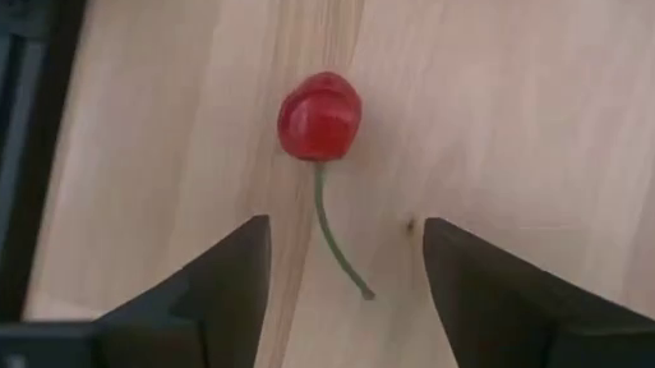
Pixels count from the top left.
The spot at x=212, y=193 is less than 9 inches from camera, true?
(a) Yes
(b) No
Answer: (a)
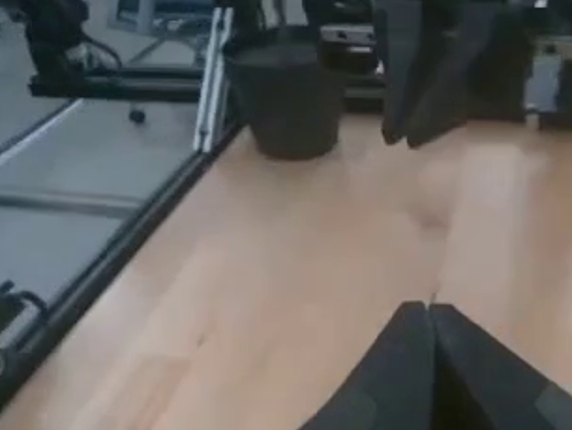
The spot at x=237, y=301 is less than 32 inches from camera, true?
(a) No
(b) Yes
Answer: (b)
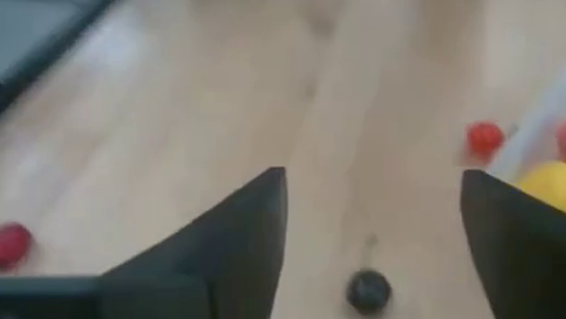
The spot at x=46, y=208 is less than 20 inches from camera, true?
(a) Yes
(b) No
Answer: (a)
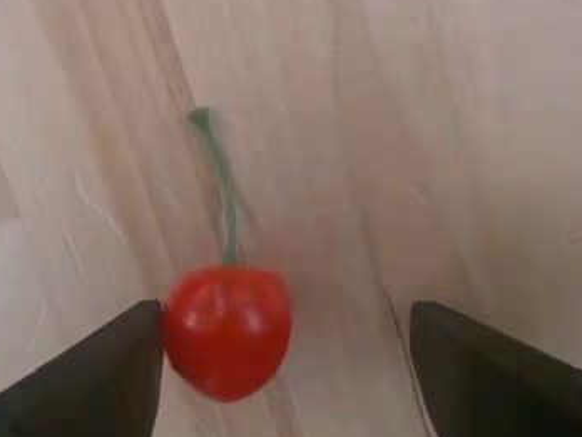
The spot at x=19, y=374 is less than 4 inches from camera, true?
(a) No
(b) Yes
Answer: (a)
